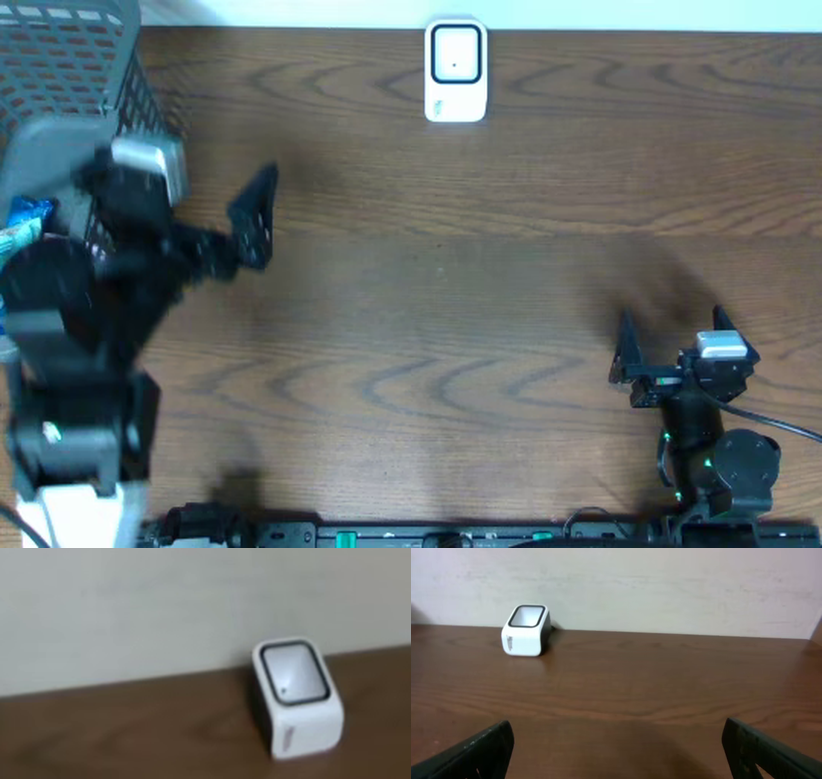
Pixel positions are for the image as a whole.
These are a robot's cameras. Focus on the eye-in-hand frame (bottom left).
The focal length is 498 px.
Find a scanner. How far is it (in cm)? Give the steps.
Location: (295, 698)
Opposite edges: (287, 640), (309, 754)
Apparent size = √((309 - 287)² + (754 - 640)²) = 116 px
Actual size ≈ 13.6 cm
Depth = focal length × actual size / apparent size = 498 × 13.6 / 116 = 58.4 cm
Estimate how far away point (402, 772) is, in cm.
58.4
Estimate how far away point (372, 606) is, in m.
0.71
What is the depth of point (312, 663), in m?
0.60
